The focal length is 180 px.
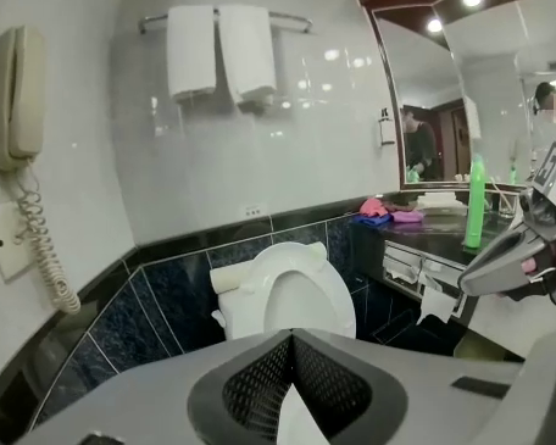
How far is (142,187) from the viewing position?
0.492 m

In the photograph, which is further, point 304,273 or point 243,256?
point 243,256

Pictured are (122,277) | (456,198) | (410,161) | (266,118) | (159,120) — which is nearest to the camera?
(122,277)

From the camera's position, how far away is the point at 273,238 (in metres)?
0.656

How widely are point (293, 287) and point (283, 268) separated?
0.223 ft

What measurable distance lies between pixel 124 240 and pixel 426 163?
134.2 centimetres

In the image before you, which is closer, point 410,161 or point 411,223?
point 411,223

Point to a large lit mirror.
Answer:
(512, 87)

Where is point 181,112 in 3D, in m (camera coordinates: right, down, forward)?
(-0.296, -0.338, 0.493)

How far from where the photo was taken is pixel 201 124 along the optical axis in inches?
20.46

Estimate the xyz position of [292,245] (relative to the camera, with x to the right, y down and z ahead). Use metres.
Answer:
(0.035, 0.059, 0.461)

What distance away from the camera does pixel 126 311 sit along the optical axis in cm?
35.9

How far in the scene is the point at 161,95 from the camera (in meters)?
0.462

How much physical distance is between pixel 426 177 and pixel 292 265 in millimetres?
927

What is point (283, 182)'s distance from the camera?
25.06 inches

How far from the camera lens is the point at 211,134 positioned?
0.535 m

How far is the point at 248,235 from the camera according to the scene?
0.624 meters

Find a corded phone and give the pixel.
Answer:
(11, 94)

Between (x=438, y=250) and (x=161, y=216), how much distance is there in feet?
2.693
